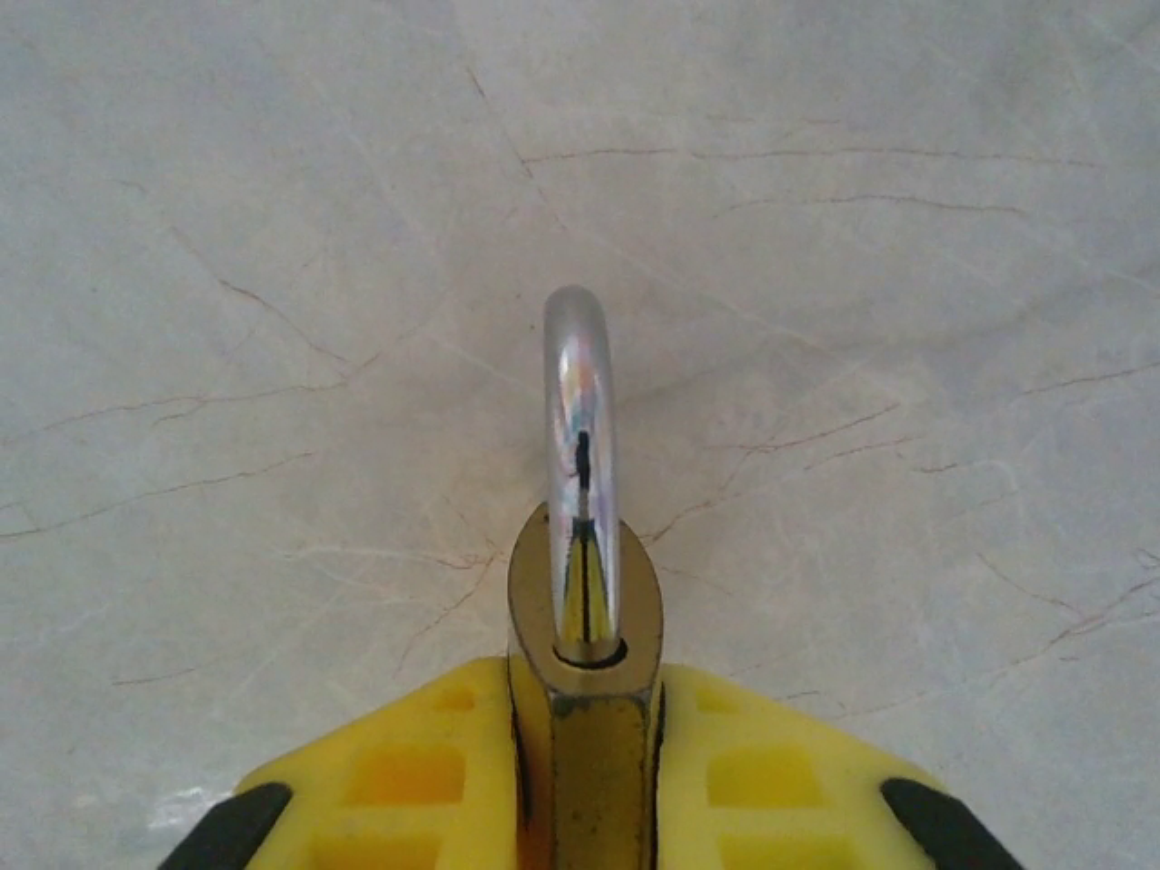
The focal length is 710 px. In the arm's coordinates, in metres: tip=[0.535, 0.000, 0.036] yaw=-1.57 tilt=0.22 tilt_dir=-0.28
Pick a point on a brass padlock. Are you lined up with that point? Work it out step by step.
Brass padlock: at (584, 618)
Spot straight below the gripper: (582, 706)
Offset right in the image ≈ 0.000 m
Offset up in the image ≈ 0.021 m
Image right, in the arm's axes = (cos(yaw), sin(yaw)) = (cos(-1.57), sin(-1.57)) = (0.001, -1.000)
Image up, in the arm's axes = (-sin(yaw), cos(yaw)) = (1.000, 0.001)
Move = offset right × image right + offset up × image up = 0.000 × (0.001, -1.000) + 0.021 × (1.000, 0.001) = (0.021, 0.000) m
Goal = tip + move = (0.535, 0.000) + (0.021, 0.000) = (0.556, 0.000) m
Distance to move = √(0.021² + 0.000²) = 0.021 m
Lined up (within 0.02 m)? 0.021 ≥ 0.02, so no
